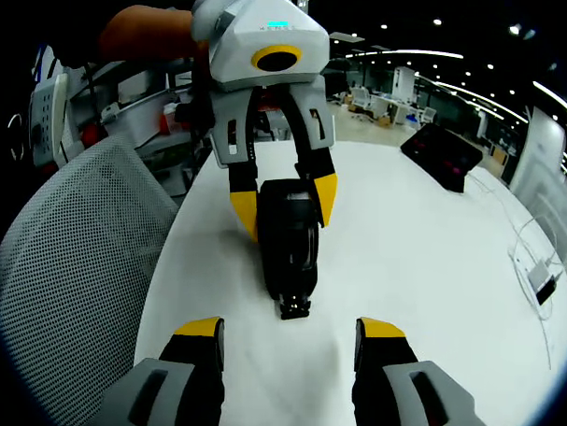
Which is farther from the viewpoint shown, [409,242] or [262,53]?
[409,242]

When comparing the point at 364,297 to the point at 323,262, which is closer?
the point at 364,297

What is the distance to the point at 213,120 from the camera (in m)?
0.14

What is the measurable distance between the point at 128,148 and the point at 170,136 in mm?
908

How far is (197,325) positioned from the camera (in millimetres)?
82

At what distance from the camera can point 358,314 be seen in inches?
5.77

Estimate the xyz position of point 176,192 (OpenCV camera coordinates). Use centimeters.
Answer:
(-79.6, -15.4, 131.3)

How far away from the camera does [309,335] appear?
135mm

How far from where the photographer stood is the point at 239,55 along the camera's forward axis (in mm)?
82

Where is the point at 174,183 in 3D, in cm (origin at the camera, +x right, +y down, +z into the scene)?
(-79.9, -22.1, 128.3)

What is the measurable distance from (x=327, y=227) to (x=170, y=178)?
4.518 ft

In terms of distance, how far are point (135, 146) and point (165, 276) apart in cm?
105.7

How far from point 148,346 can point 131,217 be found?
0.16 m

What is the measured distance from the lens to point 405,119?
3010mm

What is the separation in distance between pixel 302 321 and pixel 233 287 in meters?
0.07

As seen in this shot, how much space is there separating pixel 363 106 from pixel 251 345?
13.843ft

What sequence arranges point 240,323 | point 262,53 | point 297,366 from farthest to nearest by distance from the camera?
point 240,323, point 297,366, point 262,53

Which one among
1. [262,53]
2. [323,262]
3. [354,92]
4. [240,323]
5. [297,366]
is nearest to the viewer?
[262,53]

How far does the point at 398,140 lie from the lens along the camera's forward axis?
2491 millimetres

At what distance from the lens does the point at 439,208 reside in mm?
260

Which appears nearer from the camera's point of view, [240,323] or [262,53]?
[262,53]

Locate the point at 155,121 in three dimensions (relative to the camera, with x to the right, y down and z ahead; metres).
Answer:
(-0.782, -0.562, 0.932)

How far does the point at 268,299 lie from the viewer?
6.54 inches
